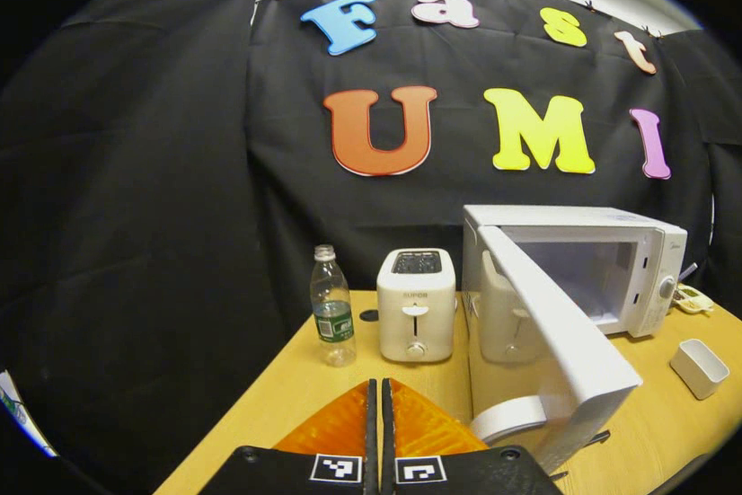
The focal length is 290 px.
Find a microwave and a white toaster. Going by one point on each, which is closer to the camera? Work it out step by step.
Microwave: pixel (545, 298), depth ≈ 14.9 cm
White toaster: pixel (417, 273), depth ≈ 42.7 cm
Comparison: 14.9 < 42.7
Closer to the camera: microwave
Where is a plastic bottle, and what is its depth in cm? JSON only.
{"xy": [330, 285], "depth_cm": 39.7}
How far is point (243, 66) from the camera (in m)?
0.59
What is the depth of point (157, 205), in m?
0.49
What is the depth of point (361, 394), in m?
0.12
